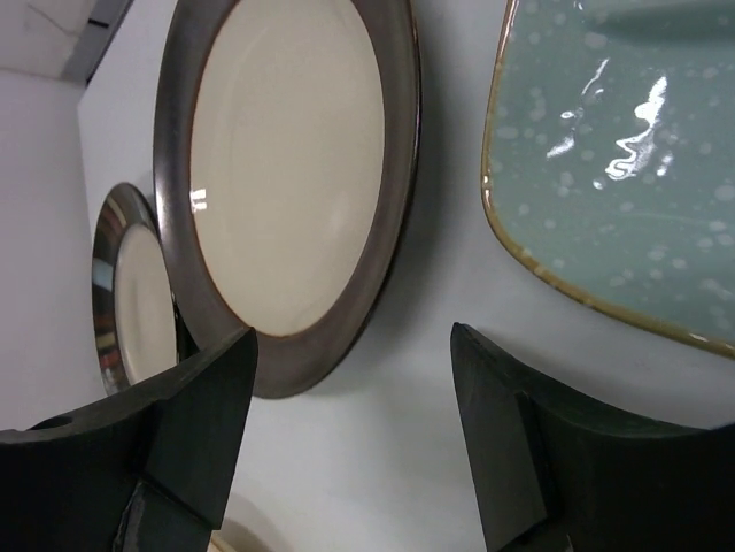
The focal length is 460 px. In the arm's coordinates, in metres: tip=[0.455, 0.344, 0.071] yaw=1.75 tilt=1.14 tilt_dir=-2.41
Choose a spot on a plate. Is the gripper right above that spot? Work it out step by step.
Plate: at (287, 135)
Spot straight below the gripper: (421, 330)
Gap right in the picture: about -0.082 m
Gap up in the picture: about 0.093 m
Picture right, in the arm's axes = (cos(yaw), sin(yaw)) = (cos(1.75), sin(1.75)) = (-0.178, 0.984)
Picture up, in the arm's axes = (-sin(yaw), cos(yaw)) = (-0.984, -0.178)
Move = gap right * picture right + gap up * picture up = -0.082 * (-0.178, 0.984) + 0.093 * (-0.984, -0.178) = (-0.077, -0.097) m
Target = tip + move = (0.455, 0.344) + (-0.077, -0.097) = (0.378, 0.247) m
Length of the move = sqrt((-0.077)^2 + (-0.097)^2) = 0.124 m
Lined up (within 0.02 m)? 0.124 >= 0.02, so no
